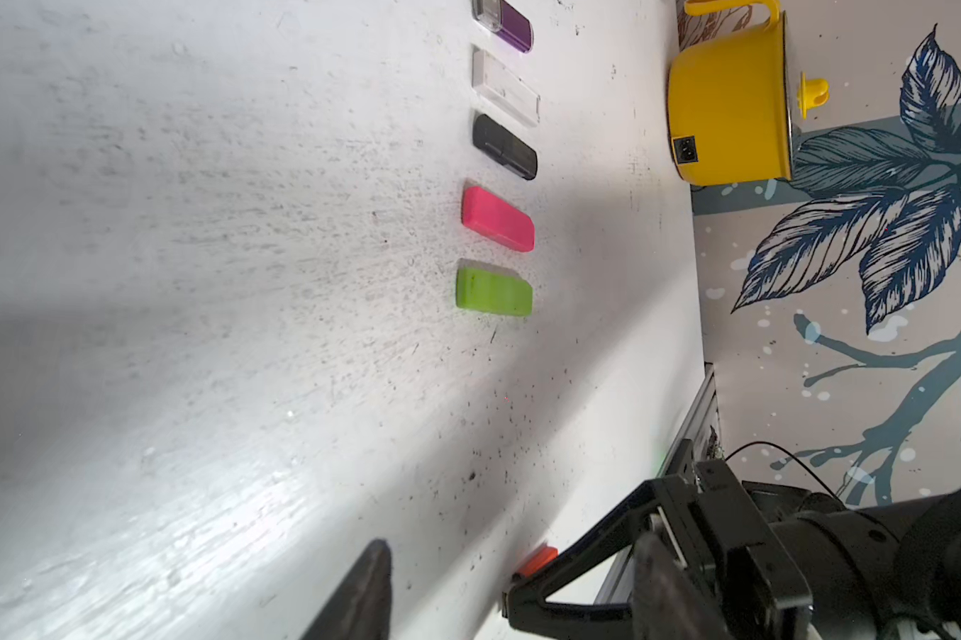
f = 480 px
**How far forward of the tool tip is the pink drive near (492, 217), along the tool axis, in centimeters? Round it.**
The axial distance from the jaws to the pink drive near (492, 217) is 16 cm.

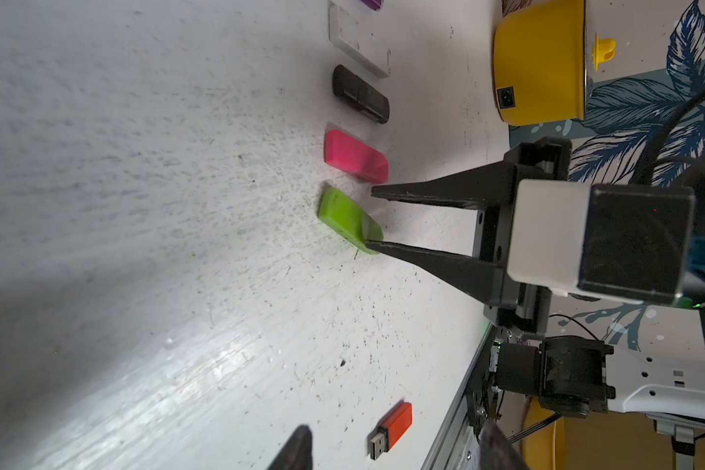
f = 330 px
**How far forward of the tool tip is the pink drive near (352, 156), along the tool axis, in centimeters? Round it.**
The axial distance from the jaws to the pink drive near (352, 156) is 14 cm.

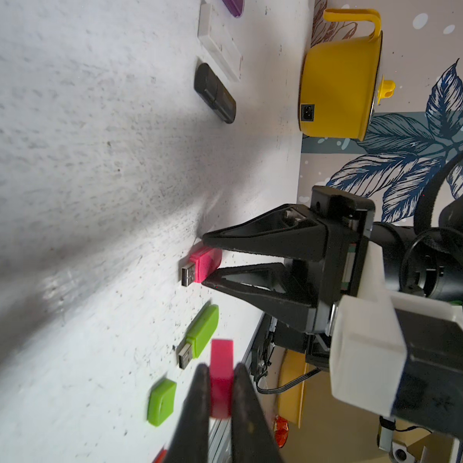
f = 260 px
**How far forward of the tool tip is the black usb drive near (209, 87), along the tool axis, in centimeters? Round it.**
The axial distance from the jaws to the black usb drive near (209, 87) is 11 cm.

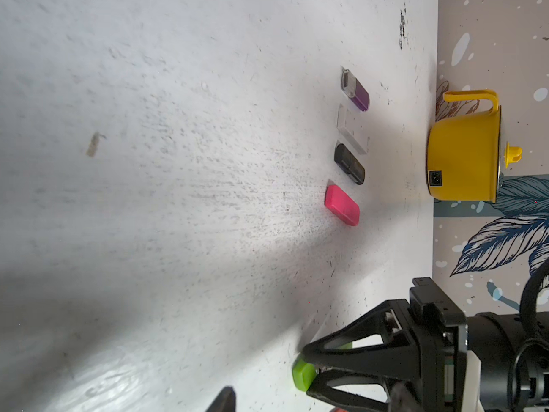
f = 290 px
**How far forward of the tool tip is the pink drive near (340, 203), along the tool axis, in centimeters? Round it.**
The axial distance from the jaws to the pink drive near (340, 203) is 16 cm.

